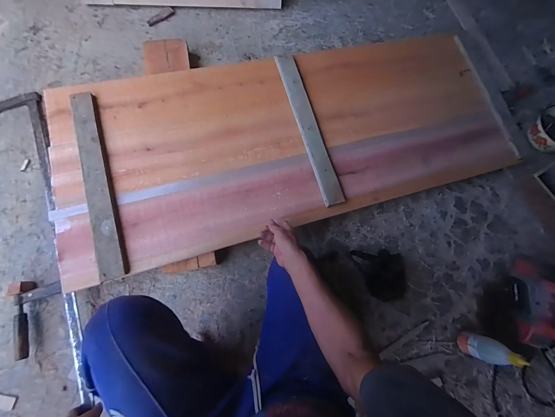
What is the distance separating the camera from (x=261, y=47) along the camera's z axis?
1.011 metres

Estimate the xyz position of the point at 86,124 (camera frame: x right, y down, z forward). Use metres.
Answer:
(-0.570, -0.249, 0.748)

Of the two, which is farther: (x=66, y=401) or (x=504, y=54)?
(x=504, y=54)

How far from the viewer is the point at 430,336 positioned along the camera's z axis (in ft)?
2.598

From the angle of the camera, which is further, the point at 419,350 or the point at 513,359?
the point at 419,350

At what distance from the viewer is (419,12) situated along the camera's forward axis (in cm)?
114.0

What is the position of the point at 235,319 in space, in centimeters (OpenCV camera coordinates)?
(-12.8, 33.8, 76.2)

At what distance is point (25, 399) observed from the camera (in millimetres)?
660

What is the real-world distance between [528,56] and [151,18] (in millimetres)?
1607

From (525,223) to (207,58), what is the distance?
1.368 meters

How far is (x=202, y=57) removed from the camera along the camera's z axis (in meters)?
0.982

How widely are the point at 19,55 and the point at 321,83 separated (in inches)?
43.38

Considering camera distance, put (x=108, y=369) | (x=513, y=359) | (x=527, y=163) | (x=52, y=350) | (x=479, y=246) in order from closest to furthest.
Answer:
(x=108, y=369), (x=513, y=359), (x=52, y=350), (x=479, y=246), (x=527, y=163)

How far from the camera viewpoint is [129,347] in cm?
39.2

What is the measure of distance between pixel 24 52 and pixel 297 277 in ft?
4.142

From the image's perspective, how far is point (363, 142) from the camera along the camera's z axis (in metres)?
0.869

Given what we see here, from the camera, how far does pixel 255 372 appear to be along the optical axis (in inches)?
18.78

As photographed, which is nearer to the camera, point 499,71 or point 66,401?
point 66,401

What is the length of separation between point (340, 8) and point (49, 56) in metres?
1.170

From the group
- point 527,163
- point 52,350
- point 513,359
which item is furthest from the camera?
point 527,163

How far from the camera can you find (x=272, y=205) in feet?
2.549

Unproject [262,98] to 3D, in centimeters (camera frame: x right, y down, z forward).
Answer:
(-5.4, -38.2, 86.8)

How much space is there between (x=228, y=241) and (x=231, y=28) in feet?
2.889
